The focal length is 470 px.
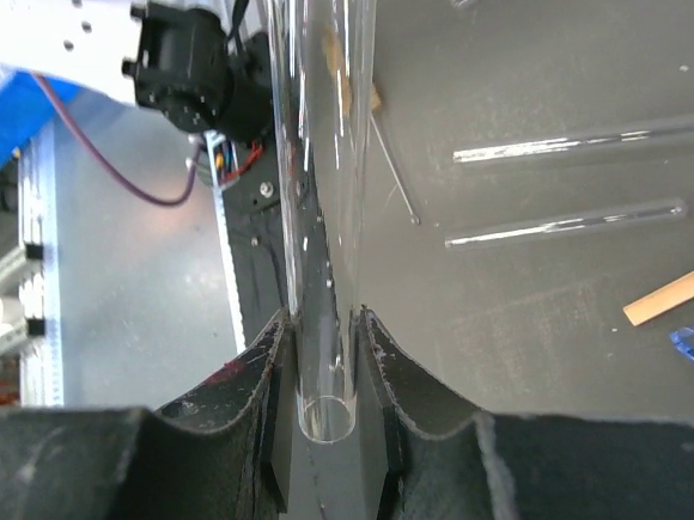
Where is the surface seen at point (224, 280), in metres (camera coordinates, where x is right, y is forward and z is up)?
(-0.128, 0.489, -0.021)

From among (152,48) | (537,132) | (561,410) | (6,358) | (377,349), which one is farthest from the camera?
(6,358)

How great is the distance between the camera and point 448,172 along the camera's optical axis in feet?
1.213

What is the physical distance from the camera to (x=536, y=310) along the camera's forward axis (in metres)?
0.321

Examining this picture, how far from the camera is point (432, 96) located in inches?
15.19

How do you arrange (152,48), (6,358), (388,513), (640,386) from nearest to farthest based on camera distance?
(388,513), (640,386), (152,48), (6,358)

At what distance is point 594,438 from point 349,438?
37.6 centimetres

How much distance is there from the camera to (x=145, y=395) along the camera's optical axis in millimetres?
535

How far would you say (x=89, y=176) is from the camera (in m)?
0.676

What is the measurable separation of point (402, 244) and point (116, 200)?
0.437 m

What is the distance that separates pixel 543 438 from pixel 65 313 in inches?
29.76

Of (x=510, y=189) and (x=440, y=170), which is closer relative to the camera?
(x=510, y=189)

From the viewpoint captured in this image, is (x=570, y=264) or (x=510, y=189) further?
(x=510, y=189)

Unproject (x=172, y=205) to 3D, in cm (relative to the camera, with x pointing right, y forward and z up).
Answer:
(-20.5, 54.7, 6.5)

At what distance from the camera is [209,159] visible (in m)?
0.530

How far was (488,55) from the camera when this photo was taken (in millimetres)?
363

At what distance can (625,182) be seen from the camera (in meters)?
0.301

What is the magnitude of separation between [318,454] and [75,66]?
0.364m

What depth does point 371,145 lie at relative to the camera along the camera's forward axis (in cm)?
41.3

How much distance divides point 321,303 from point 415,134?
0.981 feet

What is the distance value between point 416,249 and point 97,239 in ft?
1.576

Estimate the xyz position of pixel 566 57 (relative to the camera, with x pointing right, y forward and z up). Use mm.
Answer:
(156, 331, 144)

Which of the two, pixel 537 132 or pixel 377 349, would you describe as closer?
pixel 377 349
